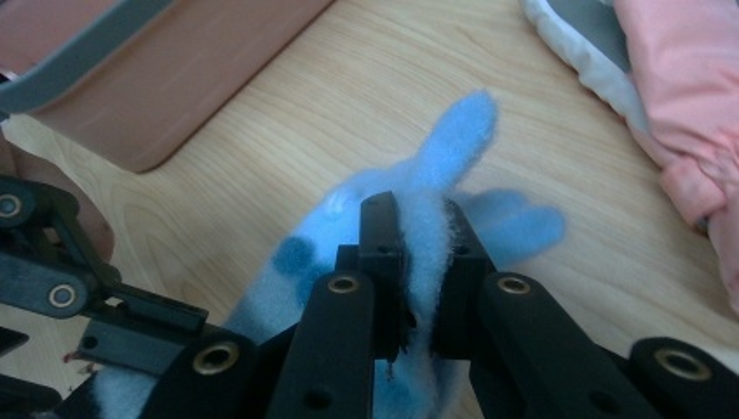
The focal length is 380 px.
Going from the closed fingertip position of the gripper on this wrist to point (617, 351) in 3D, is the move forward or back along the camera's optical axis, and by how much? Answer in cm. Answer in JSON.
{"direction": "forward", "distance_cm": 2.2}

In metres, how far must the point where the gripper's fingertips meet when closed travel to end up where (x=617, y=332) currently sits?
0.094

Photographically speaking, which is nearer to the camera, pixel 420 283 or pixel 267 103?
pixel 420 283

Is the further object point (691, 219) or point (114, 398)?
point (691, 219)

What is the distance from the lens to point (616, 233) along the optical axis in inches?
6.04

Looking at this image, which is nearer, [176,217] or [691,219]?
[691,219]

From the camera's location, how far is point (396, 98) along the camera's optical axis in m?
0.227

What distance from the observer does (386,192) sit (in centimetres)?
10.8

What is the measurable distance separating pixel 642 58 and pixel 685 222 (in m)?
0.066

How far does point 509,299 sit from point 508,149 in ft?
0.446

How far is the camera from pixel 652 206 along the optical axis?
154 millimetres

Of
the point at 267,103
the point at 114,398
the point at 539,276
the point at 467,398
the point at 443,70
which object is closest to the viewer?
the point at 114,398

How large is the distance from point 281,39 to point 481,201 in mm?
200

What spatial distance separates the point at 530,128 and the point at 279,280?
0.495ft

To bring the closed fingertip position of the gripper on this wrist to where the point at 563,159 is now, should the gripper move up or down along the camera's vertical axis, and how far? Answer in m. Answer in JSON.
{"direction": "up", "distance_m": 0.029}

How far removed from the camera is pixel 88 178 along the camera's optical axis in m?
0.282

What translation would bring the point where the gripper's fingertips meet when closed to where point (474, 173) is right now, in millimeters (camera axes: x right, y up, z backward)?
(43, 24, -74)

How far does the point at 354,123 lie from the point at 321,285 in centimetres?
16.9

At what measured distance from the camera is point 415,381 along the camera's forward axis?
0.079 m

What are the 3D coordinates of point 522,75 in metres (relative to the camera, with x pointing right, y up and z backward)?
(0.084, 0.073, -0.206)

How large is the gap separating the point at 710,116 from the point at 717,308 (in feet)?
0.218

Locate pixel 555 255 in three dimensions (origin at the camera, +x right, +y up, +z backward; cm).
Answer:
(7.7, -1.9, -15.6)

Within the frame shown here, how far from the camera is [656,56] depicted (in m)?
0.135

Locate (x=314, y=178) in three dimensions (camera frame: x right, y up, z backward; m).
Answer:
(-0.031, 0.017, -0.216)

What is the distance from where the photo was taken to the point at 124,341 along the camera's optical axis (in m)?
0.075

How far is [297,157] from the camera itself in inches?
8.97

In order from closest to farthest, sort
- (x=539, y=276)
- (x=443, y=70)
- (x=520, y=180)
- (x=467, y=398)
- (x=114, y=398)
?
(x=114, y=398) < (x=467, y=398) < (x=539, y=276) < (x=520, y=180) < (x=443, y=70)
